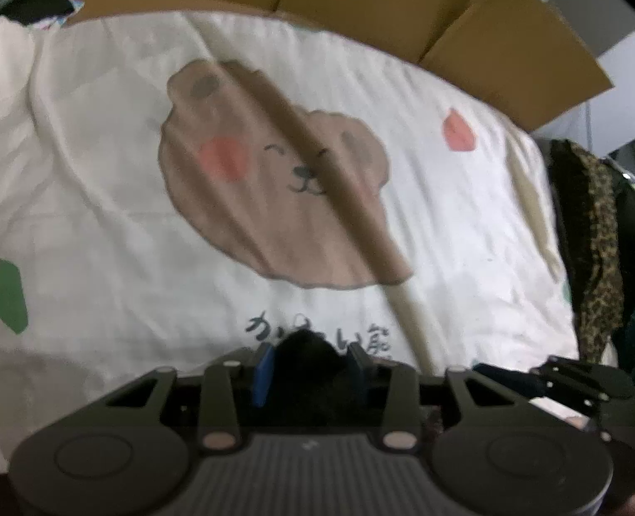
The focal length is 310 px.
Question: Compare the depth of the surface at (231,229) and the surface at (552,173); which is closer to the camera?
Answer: The closer one is the surface at (231,229).

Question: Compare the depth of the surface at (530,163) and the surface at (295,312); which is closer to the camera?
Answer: The closer one is the surface at (295,312).

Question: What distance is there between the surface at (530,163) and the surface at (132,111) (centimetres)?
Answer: I get 47.2 cm.

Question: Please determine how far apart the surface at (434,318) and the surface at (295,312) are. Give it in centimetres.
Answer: Best guess: 11.3 cm.

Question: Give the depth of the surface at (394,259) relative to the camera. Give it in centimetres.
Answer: Maybe 21.7 cm.

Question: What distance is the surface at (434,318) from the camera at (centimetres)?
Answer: Roughly 22.8 cm from the viewpoint.

